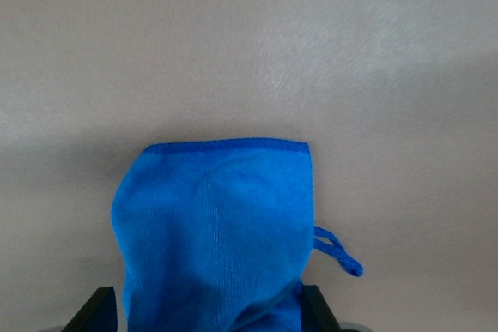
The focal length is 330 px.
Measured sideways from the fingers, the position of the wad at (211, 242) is 0.2 cm right.
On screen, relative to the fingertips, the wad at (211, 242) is higher.
